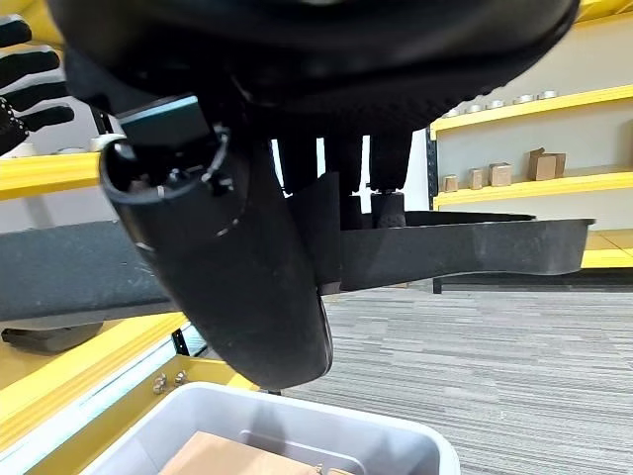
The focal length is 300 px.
[request] Estimate the camera's range to pixel (23, 286). Report lengths in centimeters. Format: JSON
[reply] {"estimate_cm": 10.1}
[request] which one is more distant pixel (577, 430) or pixel (72, 321)
Format: JSON
[reply] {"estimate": "pixel (577, 430)"}
[request] Tell me how far into the scene pixel (334, 118) sits, measured from the camera. Report lengths in centimeters. Format: JSON
[reply] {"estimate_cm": 6.2}
[request] Depth reading at pixel (271, 362) in centimeters? Format: JSON
[reply] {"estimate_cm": 9.1}
